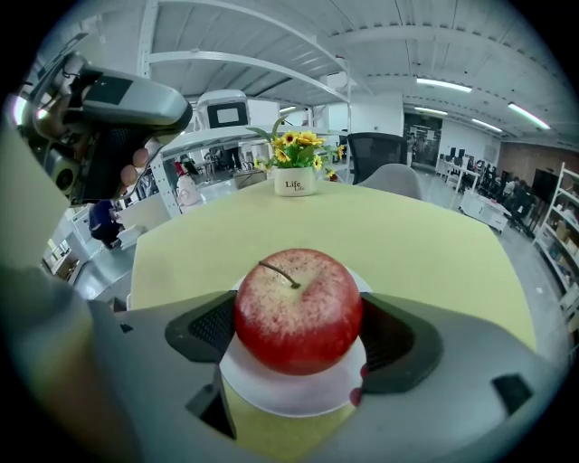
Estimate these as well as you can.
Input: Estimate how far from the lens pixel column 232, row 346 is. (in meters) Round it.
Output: about 0.09 m
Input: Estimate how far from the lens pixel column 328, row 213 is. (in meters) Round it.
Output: about 0.28 m
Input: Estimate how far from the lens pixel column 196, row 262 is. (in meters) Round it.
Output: about 0.19 m
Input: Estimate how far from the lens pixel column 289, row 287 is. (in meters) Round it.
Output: about 0.07 m
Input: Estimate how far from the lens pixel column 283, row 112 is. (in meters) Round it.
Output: about 4.55 m
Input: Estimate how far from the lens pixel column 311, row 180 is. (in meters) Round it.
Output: about 0.36 m
